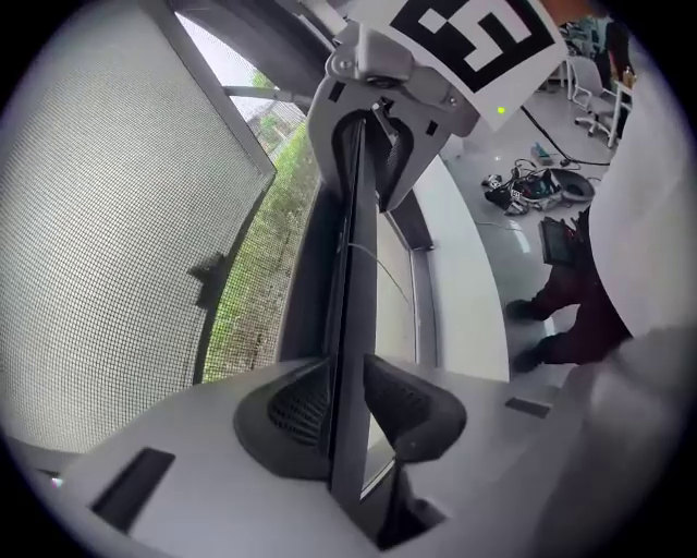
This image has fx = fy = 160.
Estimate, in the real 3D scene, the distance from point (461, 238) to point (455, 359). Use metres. 0.591
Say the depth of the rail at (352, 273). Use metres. 0.140
